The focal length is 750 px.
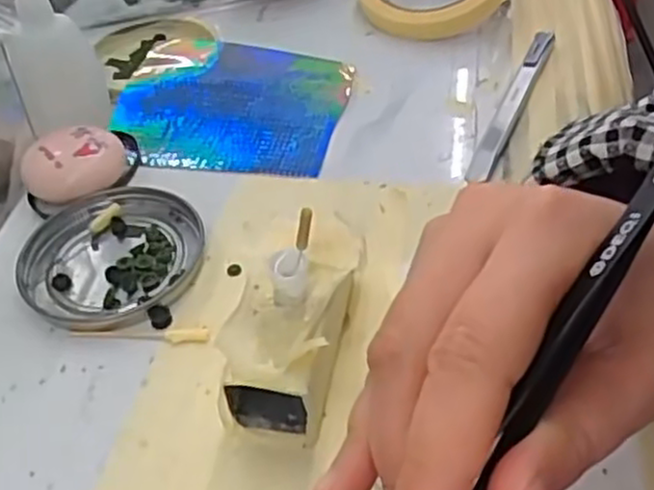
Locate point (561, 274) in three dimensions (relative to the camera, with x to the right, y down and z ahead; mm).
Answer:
(51, 6, 165)

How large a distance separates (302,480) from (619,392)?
0.124 metres

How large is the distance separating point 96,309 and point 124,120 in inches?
5.18

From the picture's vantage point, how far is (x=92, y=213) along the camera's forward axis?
0.359m

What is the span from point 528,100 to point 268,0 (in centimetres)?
21.1

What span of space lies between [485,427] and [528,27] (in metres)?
0.352

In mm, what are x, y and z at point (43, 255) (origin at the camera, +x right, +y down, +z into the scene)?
(-129, 4, 345)

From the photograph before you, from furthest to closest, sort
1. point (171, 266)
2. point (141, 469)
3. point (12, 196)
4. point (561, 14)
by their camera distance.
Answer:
point (561, 14) → point (12, 196) → point (171, 266) → point (141, 469)

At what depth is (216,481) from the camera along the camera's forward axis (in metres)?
0.266

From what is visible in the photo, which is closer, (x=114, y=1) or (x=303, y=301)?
(x=303, y=301)

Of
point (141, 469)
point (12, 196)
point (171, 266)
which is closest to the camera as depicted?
point (141, 469)

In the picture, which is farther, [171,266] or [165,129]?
[165,129]

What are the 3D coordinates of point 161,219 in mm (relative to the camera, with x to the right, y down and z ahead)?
(-79, -12, 358)

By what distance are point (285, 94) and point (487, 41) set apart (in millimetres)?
131

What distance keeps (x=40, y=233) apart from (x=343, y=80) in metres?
0.184

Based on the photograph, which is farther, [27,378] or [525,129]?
[525,129]

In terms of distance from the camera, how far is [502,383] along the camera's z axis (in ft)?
0.511

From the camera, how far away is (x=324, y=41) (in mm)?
461

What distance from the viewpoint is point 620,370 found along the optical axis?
17.7 centimetres

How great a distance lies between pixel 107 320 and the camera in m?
0.314

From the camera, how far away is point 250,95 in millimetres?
416

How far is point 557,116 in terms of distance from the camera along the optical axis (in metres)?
0.382

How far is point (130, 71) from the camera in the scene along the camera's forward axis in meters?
0.449
